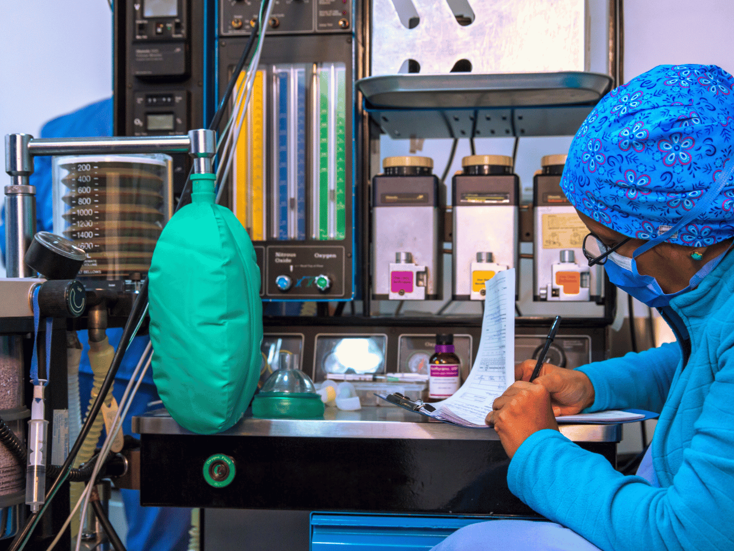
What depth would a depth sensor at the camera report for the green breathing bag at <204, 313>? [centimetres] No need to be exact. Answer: 109 centimetres
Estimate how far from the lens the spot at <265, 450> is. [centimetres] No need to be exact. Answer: 119 centimetres
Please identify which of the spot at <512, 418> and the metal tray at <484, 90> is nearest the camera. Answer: The spot at <512, 418>
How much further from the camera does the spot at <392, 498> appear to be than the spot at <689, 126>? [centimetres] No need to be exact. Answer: 26 centimetres
